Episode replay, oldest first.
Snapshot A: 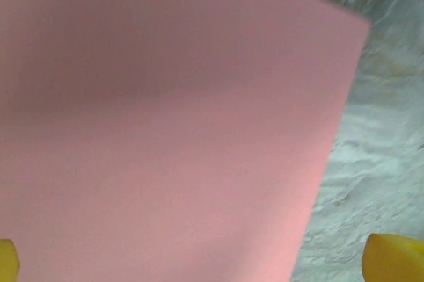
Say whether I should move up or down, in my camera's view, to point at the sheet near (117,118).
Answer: Up
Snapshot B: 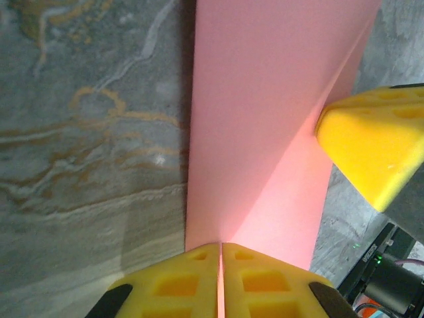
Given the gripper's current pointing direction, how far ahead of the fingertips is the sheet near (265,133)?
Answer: Approximately 14 millimetres
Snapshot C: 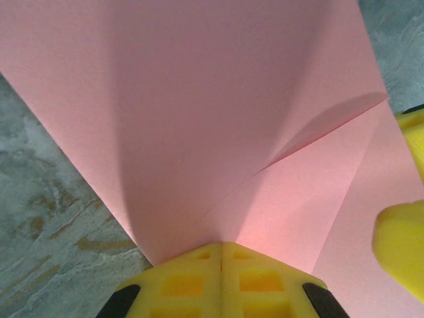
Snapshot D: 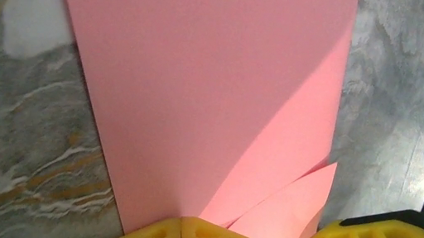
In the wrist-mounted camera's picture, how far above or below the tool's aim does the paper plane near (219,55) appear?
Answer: Up by 49 millimetres
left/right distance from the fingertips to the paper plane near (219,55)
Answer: Right by 10 millimetres
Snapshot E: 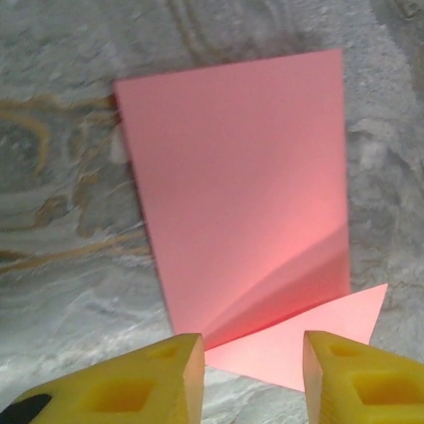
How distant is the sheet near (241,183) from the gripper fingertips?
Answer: Approximately 71 millimetres
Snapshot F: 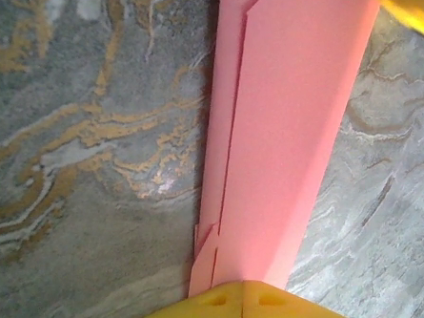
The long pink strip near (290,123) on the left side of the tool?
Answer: Nope
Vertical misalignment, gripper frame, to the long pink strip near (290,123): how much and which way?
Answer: Up by 42 millimetres
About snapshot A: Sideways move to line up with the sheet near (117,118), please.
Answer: Left by 26 millimetres
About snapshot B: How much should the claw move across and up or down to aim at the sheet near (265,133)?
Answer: Right by 15 millimetres, then up by 42 millimetres
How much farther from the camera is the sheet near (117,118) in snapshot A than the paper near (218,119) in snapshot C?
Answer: 50 millimetres
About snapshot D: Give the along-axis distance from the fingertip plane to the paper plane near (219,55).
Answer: Approximately 14 millimetres
